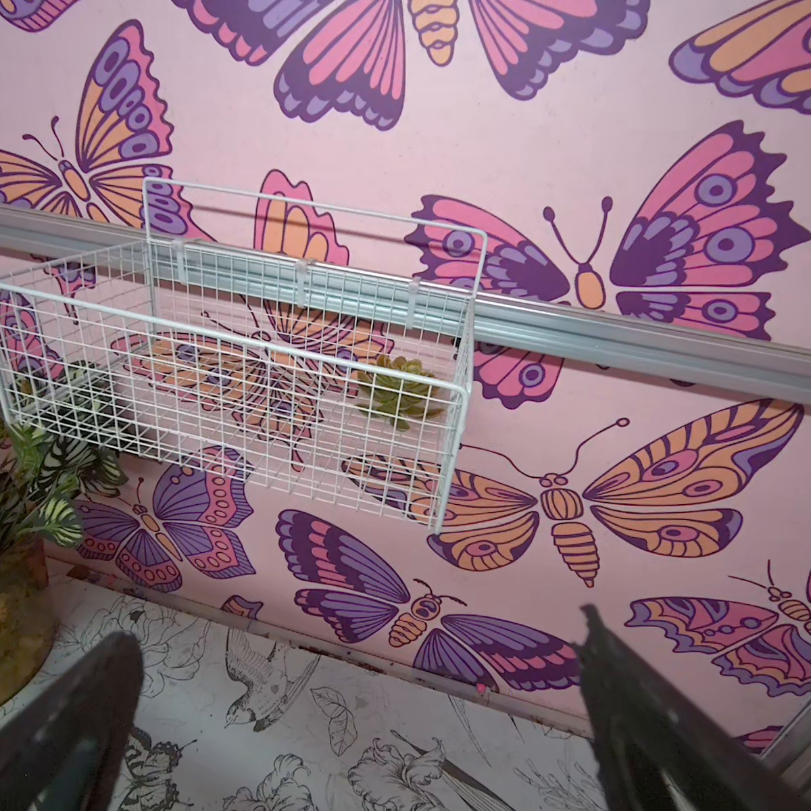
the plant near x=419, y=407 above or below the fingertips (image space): above
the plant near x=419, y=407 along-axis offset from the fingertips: 0.229 metres
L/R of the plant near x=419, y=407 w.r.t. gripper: right
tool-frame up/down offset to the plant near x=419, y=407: 0.064 metres down
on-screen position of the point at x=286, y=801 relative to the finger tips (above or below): below
